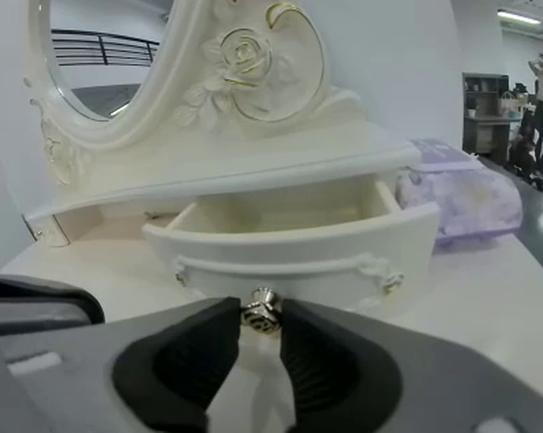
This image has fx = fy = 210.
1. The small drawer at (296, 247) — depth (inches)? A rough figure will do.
Around 4 inches
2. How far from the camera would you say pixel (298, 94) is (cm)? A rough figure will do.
Around 21 centimetres
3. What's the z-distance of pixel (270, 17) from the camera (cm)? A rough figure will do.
Around 17 centimetres
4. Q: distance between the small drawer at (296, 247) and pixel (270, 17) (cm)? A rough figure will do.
Around 24 centimetres
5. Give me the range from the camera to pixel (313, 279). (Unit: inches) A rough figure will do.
Around 4 inches
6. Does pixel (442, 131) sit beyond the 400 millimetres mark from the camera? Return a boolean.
False
